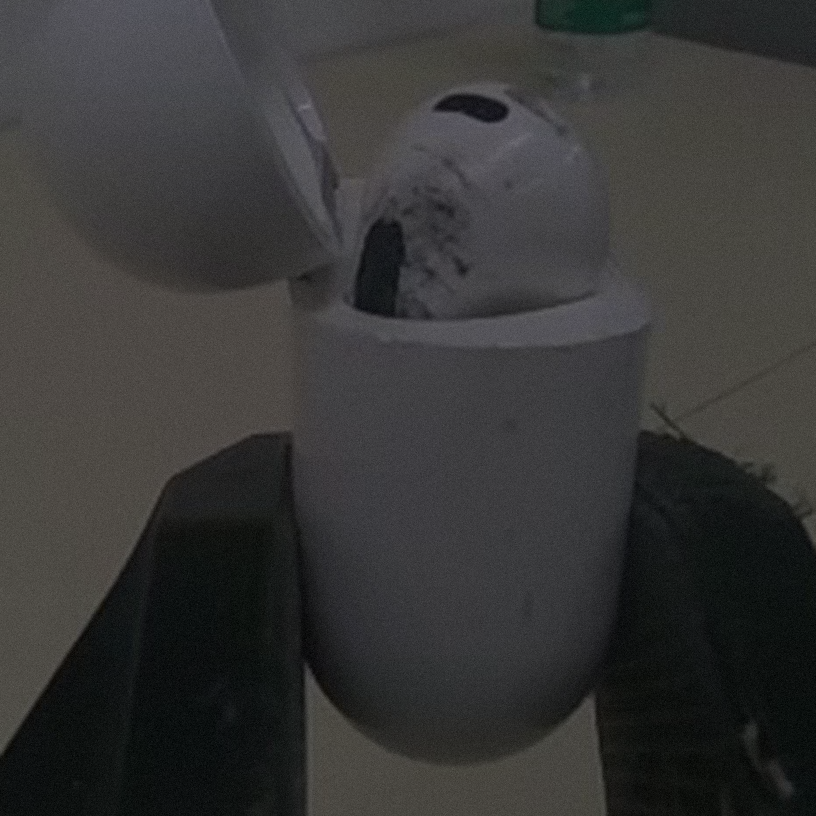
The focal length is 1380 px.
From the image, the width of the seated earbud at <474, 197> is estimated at 0.5 inches.
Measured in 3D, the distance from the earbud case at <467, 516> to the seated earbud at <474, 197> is 0.7 inches.
